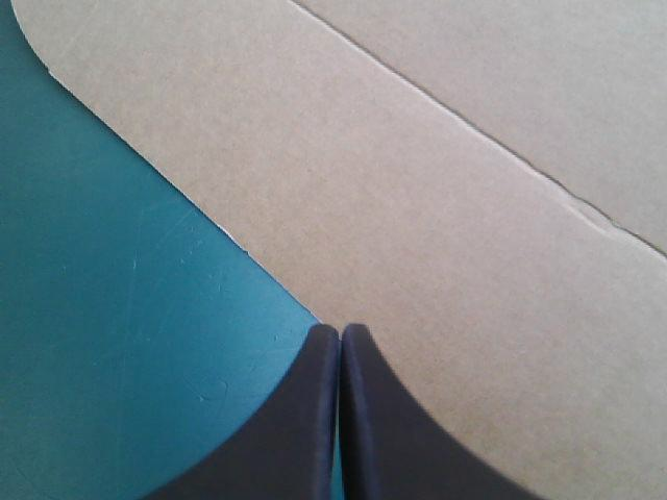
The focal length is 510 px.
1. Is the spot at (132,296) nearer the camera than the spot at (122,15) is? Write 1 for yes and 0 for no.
1
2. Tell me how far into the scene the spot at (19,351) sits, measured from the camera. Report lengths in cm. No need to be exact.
22
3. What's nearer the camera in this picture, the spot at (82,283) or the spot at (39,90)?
spot at (82,283)
